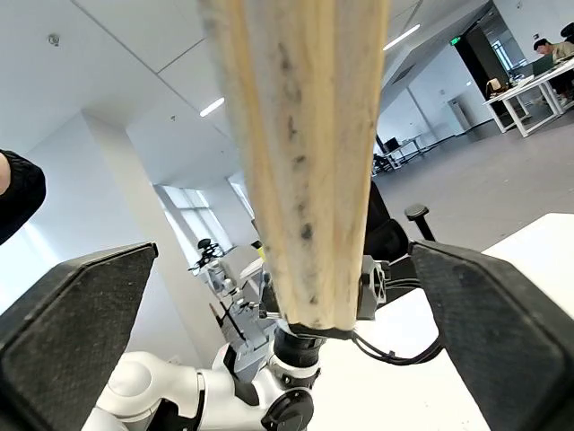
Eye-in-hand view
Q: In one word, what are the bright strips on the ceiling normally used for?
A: Lighting
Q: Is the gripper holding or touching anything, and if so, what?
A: It doesn't appear to be holding anything.
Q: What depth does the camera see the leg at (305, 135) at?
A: The picture puts the leg at (305, 135) at a depth of 8.7 cm.
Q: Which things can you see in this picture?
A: There are two dark gripper pads, a tall pale streaked object, a white robot arm, black cables, office desks, chairs, ceiling lights, windows and a person at a desk.
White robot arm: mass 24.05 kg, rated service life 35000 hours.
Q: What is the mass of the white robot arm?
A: 24.05 kg
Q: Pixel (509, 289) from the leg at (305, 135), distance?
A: The segment joining pixel (509, 289) and the leg at (305, 135) has a length of 6.6 cm.
